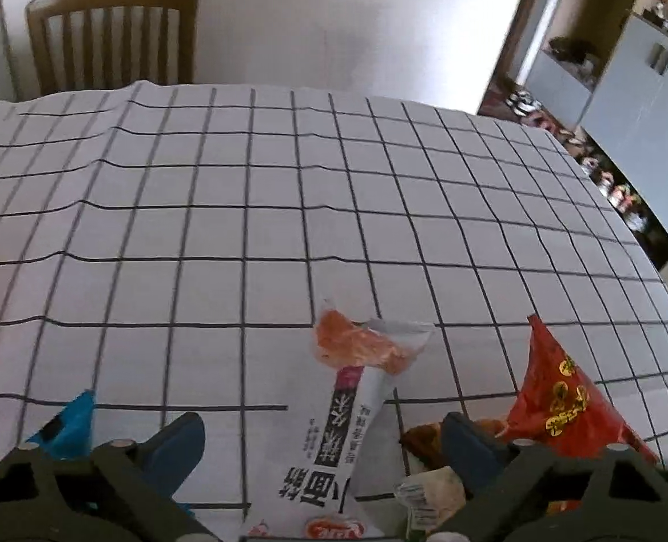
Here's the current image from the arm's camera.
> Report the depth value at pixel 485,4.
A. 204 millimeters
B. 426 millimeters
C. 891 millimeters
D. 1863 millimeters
C
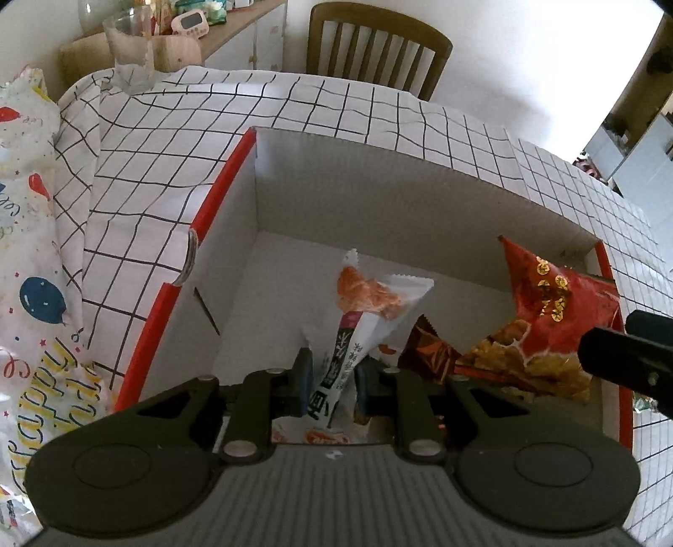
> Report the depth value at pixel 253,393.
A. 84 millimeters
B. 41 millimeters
A
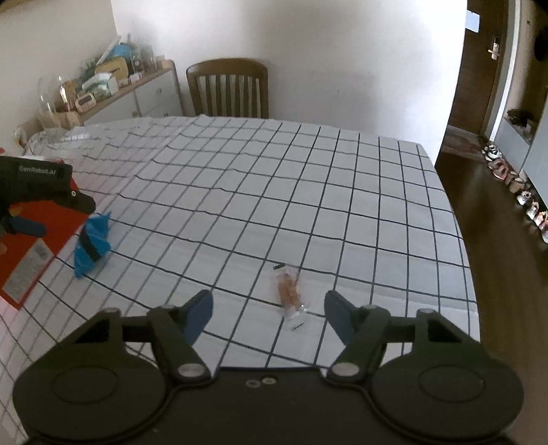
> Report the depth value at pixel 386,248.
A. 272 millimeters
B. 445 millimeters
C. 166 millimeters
A
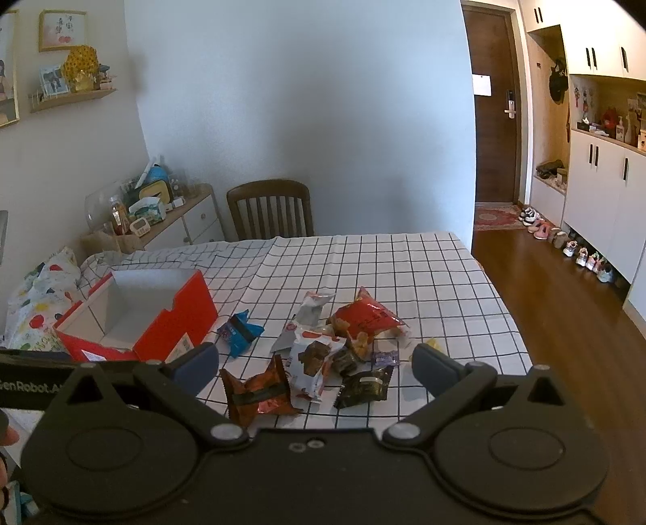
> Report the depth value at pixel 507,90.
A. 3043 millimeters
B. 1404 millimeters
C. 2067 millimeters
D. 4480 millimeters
C
